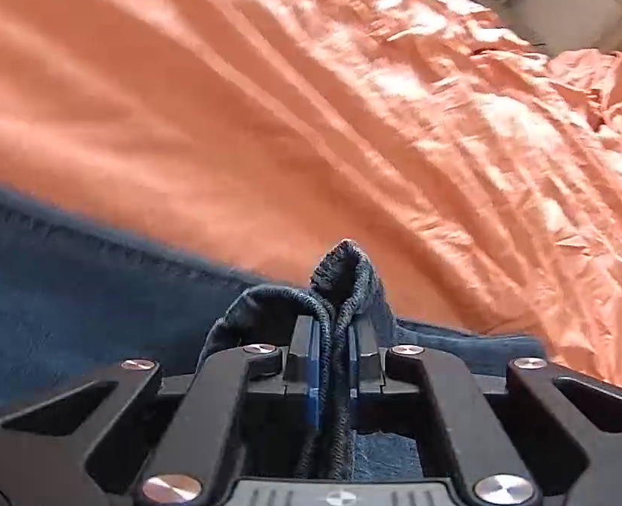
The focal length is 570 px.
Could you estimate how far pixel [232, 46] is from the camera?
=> 389mm
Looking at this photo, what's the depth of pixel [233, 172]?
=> 330mm
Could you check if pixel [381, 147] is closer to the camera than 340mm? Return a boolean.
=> false
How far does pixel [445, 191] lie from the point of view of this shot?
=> 470mm
